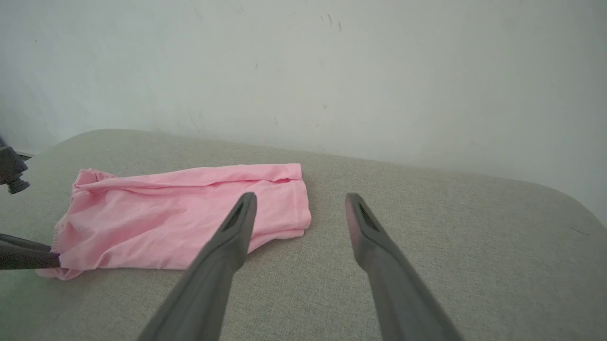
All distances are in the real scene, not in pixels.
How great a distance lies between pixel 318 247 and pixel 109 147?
52.9 cm

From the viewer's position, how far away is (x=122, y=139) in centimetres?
53.6

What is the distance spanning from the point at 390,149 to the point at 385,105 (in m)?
0.101

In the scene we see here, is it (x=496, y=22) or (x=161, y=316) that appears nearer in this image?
(x=161, y=316)

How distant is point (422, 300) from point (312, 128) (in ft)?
1.727

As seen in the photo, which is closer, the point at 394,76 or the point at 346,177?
the point at 346,177

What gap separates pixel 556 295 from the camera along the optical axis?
0.218 meters

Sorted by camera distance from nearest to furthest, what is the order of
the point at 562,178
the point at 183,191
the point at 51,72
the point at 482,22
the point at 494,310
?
1. the point at 494,310
2. the point at 183,191
3. the point at 482,22
4. the point at 562,178
5. the point at 51,72

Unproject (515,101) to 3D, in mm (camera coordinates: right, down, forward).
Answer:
(371, -153, 400)

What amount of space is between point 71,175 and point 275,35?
1.509ft

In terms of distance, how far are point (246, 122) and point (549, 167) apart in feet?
2.188

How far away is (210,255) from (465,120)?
0.523 metres

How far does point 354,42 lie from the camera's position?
42.8 cm

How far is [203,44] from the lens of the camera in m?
0.520

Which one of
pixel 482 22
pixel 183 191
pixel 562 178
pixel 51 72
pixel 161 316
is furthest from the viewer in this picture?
pixel 51 72

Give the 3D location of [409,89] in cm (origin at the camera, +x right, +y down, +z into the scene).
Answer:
(19.9, -18.9, 44.5)

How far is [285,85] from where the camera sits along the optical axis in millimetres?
516

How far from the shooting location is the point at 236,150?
1.506ft

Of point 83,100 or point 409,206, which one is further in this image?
point 83,100

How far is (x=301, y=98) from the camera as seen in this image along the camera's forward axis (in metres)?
0.523

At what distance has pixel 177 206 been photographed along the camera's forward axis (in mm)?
289

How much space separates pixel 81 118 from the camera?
826mm

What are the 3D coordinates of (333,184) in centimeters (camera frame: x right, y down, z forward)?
(4.2, -0.5, 35.0)
